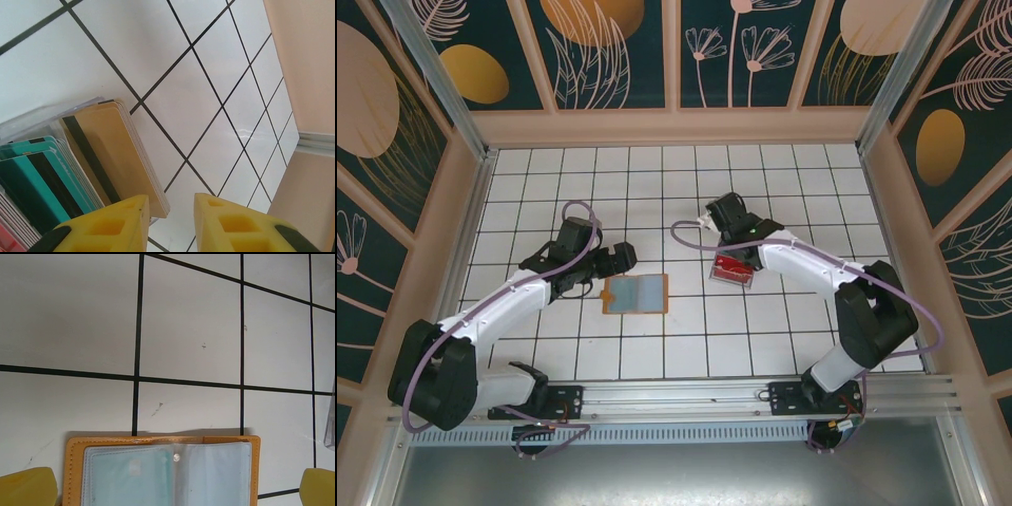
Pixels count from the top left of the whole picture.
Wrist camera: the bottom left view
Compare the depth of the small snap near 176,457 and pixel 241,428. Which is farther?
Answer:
Pixel 241,428.
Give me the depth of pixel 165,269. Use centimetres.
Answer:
Approximately 20.5cm.
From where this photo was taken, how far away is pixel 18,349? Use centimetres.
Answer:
Approximately 15.6cm.
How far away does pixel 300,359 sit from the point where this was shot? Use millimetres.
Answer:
Approximately 261mm.
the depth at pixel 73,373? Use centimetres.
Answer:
Approximately 16.8cm.
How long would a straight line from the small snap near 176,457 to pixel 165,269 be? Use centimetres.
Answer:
Approximately 14.9cm.
